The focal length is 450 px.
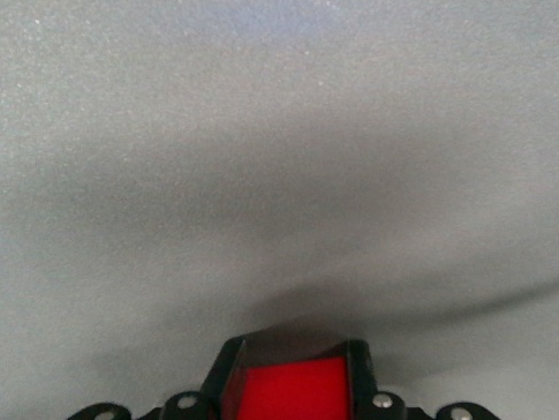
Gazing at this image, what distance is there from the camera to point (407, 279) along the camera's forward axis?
0.137 meters

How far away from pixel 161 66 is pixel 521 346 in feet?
0.464

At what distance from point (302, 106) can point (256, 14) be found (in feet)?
0.086

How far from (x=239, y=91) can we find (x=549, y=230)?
100 millimetres

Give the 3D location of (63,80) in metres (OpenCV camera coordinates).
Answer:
(-0.058, -0.035, 0.126)

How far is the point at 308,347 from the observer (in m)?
0.149

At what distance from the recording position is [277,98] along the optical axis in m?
0.122

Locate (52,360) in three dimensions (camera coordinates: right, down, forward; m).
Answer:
(-0.078, 0.052, 0.158)

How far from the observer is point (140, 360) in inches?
6.12

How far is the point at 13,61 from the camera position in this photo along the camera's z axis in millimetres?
126

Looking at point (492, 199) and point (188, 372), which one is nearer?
point (492, 199)

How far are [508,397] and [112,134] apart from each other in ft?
0.511

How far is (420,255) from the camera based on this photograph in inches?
5.28

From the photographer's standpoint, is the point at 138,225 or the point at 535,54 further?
the point at 138,225

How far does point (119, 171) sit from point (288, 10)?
0.215 feet

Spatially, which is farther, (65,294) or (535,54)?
(65,294)

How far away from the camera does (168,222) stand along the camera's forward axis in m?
0.137

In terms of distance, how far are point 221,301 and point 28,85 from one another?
0.083 metres

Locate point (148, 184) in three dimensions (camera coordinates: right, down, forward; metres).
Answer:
(-0.038, -0.008, 0.134)

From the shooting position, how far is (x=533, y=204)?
0.126 meters

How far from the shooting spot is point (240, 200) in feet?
0.437
